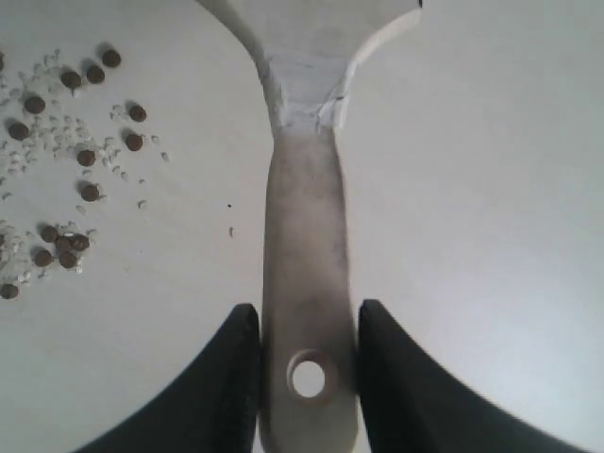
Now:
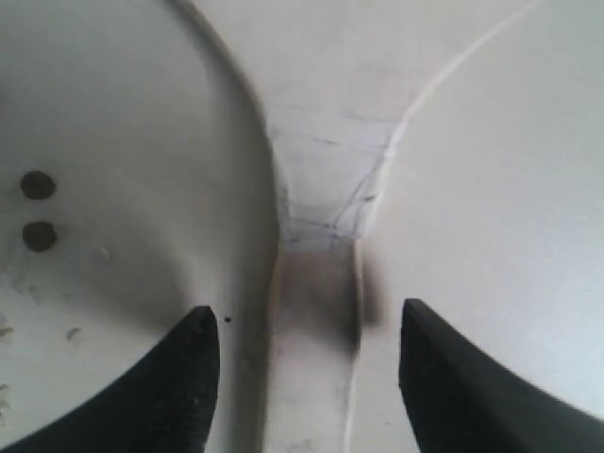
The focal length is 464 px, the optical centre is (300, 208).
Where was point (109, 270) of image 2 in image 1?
[168, 168]
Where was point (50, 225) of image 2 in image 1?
[141, 138]
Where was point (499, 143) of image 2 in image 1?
[382, 129]
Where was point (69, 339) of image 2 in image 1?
[139, 205]
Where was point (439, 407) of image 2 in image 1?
on the gripper
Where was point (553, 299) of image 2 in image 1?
[401, 216]
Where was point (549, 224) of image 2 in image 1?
[403, 175]
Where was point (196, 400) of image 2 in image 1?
on the gripper
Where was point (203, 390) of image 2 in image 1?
on the gripper
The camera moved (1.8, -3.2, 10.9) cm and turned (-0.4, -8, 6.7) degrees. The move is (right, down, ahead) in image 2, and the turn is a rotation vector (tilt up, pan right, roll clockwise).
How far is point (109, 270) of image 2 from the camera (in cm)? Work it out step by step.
Same point in image 1: (168, 168)
Lens distortion: small
Without the rotation = (168, 168) rotated by (0.4, 8, -6.7) degrees = (232, 177)
Disparity in x = 232 - 109 = 123 px
Pixels from centre = 232 - 300 = -68 px
Depth = (focal length * move right - pixels from centre * move ahead) / disparity = (464 * 1.8 - (-68) * 10.9) / 123 = (835.2 - (-741.2)) / 123 = 1576.4 / 123 = 12.8 cm
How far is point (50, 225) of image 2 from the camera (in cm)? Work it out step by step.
Same point in image 1: (141, 138)
Lens distortion: small
Without the rotation = (141, 138) rotated by (0.4, 8, -6.7) degrees = (203, 152)
Disparity in x = 203 - 50 = 153 px
Pixels from centre = 203 - 300 = -97 px
Depth = (focal length * move right - pixels from centre * move ahead) / disparity = (464 * 1.8 - (-97) * 10.9) / 153 = (835.2 - (-1057.3)) / 153 = 1892.5 / 153 = 12.4 cm
